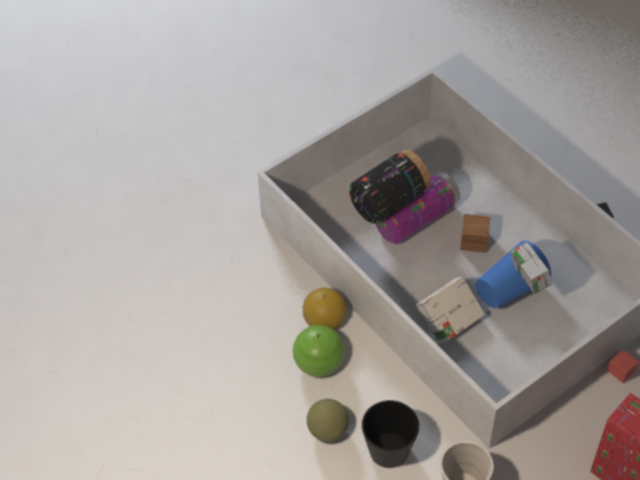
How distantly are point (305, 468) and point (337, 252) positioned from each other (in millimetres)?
355

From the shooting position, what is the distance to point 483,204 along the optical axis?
7.448 ft

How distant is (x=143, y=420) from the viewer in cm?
201.3

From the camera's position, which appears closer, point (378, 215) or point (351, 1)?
point (378, 215)

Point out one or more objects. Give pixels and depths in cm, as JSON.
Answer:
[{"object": "jar", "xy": [421, 209], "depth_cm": 218.6}]

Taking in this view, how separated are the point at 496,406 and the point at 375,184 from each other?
44.3 cm

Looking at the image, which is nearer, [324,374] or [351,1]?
[324,374]

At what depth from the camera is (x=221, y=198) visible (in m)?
2.29

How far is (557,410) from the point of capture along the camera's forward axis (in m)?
2.01

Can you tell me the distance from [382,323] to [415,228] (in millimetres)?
212

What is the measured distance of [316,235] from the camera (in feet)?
6.89

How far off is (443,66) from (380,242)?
460mm

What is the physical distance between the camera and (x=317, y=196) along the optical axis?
7.506ft

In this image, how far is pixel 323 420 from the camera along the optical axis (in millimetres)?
1938

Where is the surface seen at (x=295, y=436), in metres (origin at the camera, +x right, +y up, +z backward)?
(-0.039, -0.310, -1.992)

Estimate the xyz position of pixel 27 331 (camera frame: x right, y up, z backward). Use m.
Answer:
(-0.492, -0.154, -2.121)

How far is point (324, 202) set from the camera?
2.28 m

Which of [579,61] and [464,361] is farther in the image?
[579,61]
